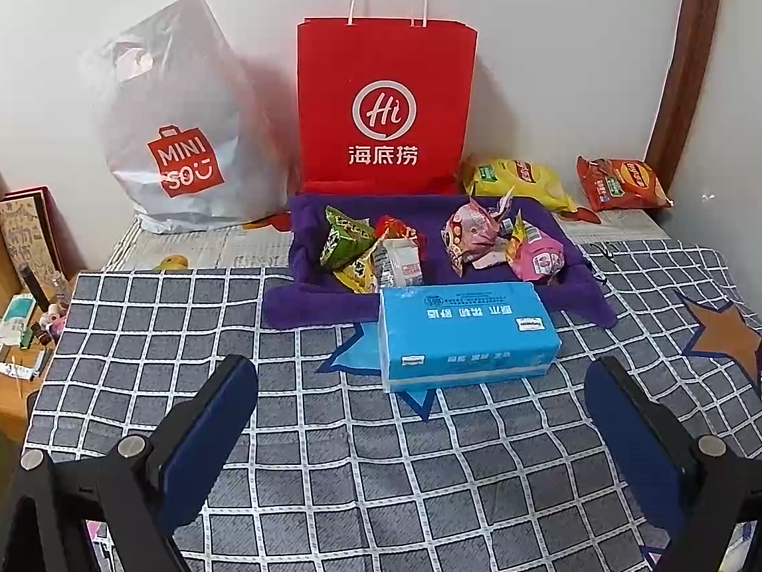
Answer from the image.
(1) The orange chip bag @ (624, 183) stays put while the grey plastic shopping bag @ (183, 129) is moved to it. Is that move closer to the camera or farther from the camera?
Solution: Farther.
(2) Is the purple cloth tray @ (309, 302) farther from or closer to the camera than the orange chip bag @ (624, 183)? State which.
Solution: Closer.
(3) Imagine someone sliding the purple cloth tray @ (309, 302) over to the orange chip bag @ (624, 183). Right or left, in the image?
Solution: Right.
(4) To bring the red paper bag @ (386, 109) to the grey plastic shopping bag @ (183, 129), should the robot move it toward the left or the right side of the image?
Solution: Left.
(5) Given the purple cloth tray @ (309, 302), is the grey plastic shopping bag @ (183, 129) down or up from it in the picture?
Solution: Up.
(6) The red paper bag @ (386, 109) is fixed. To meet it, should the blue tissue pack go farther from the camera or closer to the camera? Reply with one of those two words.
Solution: Farther.
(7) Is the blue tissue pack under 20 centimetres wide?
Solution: Yes.
